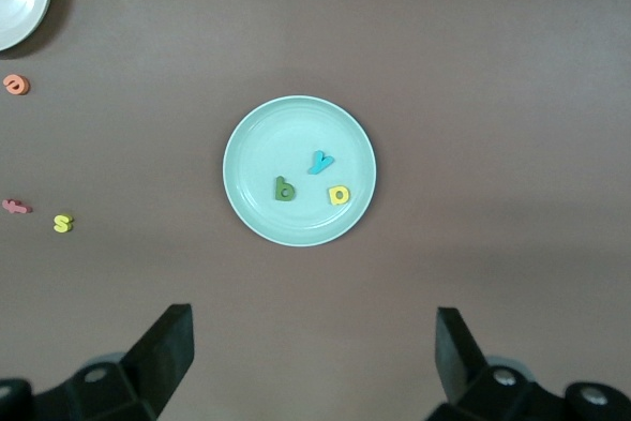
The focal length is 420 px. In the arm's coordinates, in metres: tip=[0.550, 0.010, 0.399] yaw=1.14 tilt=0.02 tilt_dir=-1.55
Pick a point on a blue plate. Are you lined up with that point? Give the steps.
Blue plate: pixel (298, 158)
Where the gripper would land: (339, 173)
Error right in the image ≈ -0.054 m
Error up in the image ≈ 0.022 m
Image right, in the arm's axes = (cos(yaw), sin(yaw)) = (cos(1.14), sin(1.14)) = (0.418, 0.909)
Image up, in the arm's axes = (-sin(yaw), cos(yaw)) = (-0.909, 0.418)
Move = error right × image right + error up × image up = -0.054 × (0.418, 0.909) + 0.022 × (-0.909, 0.418) = (-0.043, -0.040) m
Goal = tip + move = (0.550, 0.010) + (-0.043, -0.040) = (0.507, -0.030) m
Length of the move = √((-0.043)² + (-0.040)²) = 0.059 m
Lined up (within 0.02 m)? 0.059 ≥ 0.02, so no
